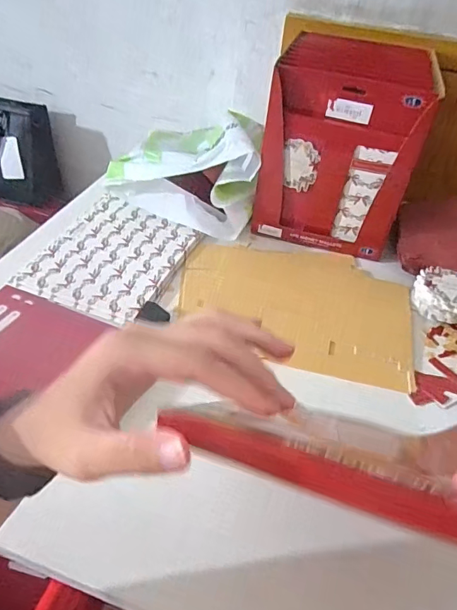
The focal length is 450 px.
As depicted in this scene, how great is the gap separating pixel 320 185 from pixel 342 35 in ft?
0.909

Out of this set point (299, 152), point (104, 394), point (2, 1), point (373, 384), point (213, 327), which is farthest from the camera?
point (2, 1)

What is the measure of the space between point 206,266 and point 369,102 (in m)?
0.295

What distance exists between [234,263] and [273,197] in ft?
0.383

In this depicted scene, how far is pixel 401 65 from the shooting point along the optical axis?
24.59 inches

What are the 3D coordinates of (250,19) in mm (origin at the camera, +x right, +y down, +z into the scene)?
(37, -489, 775)

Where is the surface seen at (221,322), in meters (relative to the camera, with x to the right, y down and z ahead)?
(-0.004, 0.009, 0.229)

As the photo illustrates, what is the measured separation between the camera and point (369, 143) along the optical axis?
58.4cm

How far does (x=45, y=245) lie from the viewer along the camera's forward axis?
647 millimetres

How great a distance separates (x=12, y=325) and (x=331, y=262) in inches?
17.40

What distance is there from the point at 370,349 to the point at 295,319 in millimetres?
98

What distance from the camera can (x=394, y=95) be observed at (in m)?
0.549

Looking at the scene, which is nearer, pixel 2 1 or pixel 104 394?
pixel 104 394

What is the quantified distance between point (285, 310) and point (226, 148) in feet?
0.833

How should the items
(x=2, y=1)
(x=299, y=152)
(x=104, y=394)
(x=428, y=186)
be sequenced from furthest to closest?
1. (x=2, y=1)
2. (x=428, y=186)
3. (x=299, y=152)
4. (x=104, y=394)

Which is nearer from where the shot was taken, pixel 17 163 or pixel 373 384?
pixel 373 384

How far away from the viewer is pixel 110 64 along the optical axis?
88.5 cm

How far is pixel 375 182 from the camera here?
0.611m

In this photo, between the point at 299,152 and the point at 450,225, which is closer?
the point at 299,152

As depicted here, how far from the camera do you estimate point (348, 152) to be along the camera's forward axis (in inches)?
23.59

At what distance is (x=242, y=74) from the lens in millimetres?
827

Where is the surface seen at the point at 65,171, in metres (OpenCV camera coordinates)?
(-0.369, -0.302, 1.028)

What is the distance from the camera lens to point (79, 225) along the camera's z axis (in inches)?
27.04
